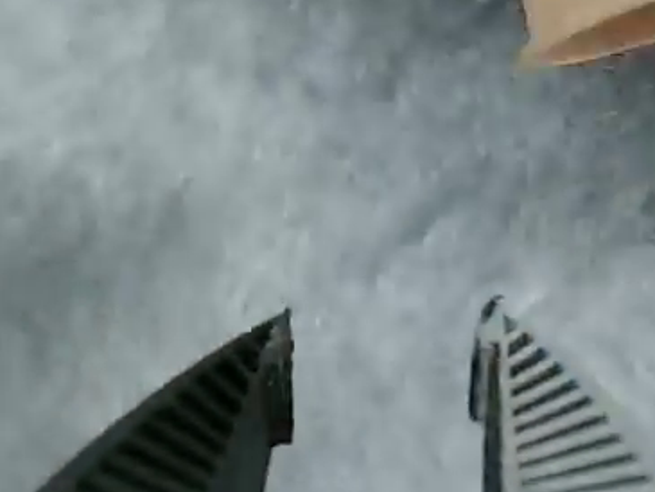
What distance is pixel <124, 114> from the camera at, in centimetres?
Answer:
22.0 cm.
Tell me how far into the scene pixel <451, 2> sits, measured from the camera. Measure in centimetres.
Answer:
19.4 cm.
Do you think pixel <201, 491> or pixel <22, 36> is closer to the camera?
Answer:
Pixel <201, 491>.
